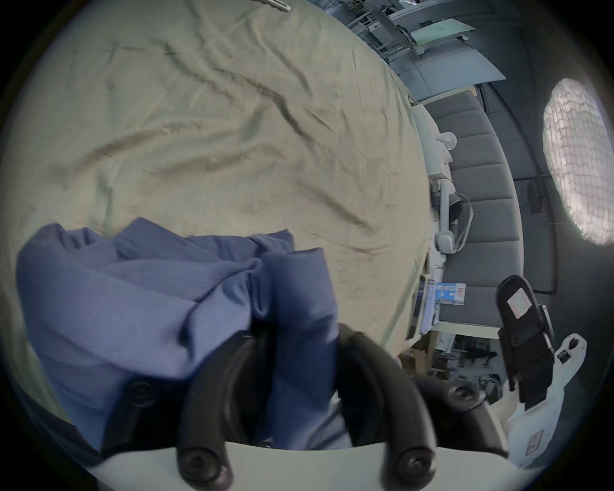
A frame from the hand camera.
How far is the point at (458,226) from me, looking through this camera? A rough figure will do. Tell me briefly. Maybe 540 mm.
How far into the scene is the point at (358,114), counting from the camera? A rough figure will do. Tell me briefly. Close to 249 mm.
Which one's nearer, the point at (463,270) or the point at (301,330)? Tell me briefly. The point at (301,330), it seems.
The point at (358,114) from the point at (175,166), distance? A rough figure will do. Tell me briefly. Around 289 mm.
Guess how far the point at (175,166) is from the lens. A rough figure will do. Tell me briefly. Looks like 98 mm.
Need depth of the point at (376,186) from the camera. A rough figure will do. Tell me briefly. Roughly 263 mm from the viewpoint.
